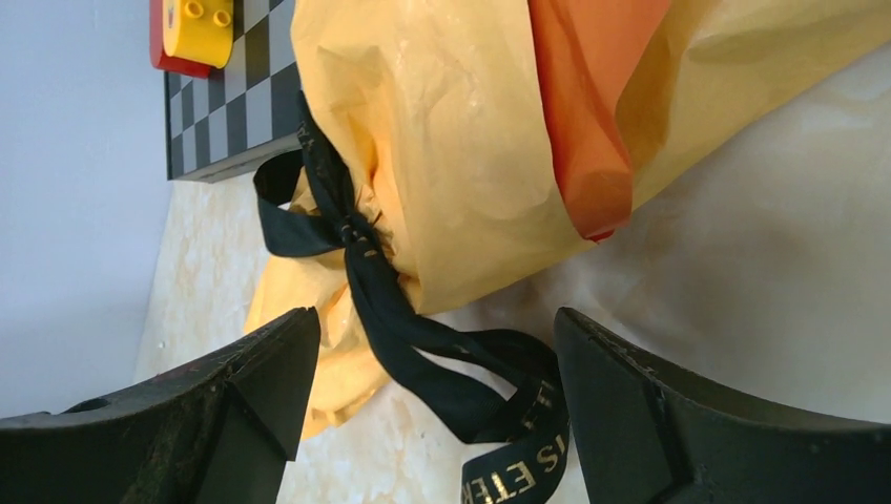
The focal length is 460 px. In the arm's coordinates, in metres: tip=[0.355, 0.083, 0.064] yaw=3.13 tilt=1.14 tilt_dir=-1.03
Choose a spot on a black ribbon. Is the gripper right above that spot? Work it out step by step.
Black ribbon: at (515, 475)
Spot straight below the gripper: (442, 316)
Gap right in the image ≈ 0.014 m
Gap up in the image ≈ -0.054 m
Image right, in the arm's axes = (cos(yaw), sin(yaw)) = (cos(3.13), sin(3.13)) = (-1.000, 0.012)
Image up, in the arm's axes = (-sin(yaw), cos(yaw)) = (-0.012, -1.000)
Move = gap right × image right + gap up × image up = 0.014 × (-1.000, 0.012) + (-0.054) × (-0.012, -1.000) = (-0.013, 0.054) m
Goal = tip + move = (0.355, 0.083) + (-0.013, 0.054) = (0.342, 0.137) m
Length of the move = √((-0.013)² + 0.054²) = 0.056 m
Lined up (within 0.02 m)? 0.056 ≥ 0.02, so no
